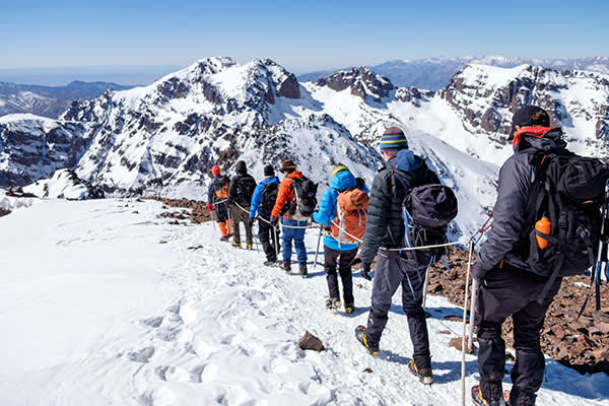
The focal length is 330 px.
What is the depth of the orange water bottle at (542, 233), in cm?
347.9
